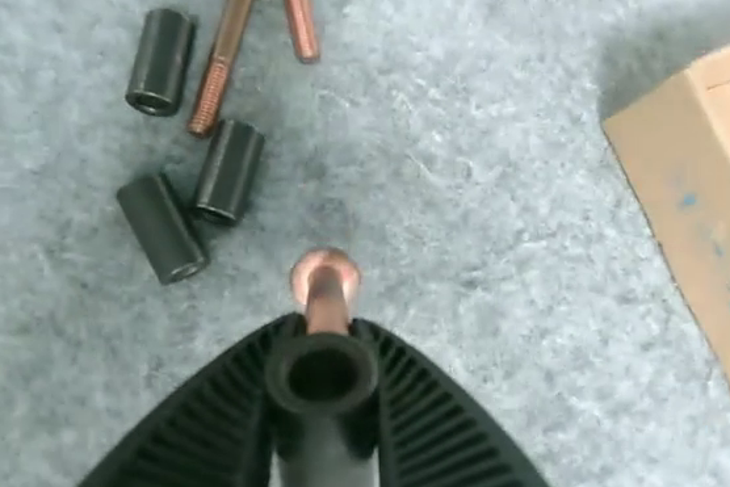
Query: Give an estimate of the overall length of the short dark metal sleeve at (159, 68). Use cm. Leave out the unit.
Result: 3.8
